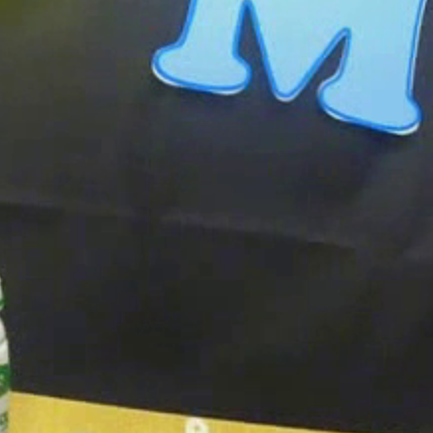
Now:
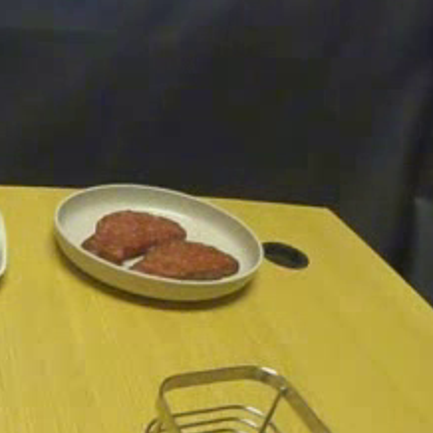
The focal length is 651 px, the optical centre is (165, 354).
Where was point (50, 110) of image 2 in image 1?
[300, 326]
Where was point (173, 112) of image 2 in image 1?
[420, 335]
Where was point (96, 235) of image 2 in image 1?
out of view
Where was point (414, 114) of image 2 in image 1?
out of view
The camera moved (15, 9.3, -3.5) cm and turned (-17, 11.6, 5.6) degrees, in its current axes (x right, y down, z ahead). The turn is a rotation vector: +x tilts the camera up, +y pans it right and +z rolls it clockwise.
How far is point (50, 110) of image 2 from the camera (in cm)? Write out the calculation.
In image 1: (300, 326)
Lens distortion: too large to triangulate
Estimated depth ≈ 82.8 cm
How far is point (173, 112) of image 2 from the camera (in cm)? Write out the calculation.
In image 1: (420, 335)
Lens distortion: too large to triangulate
Estimated depth ≈ 89.2 cm
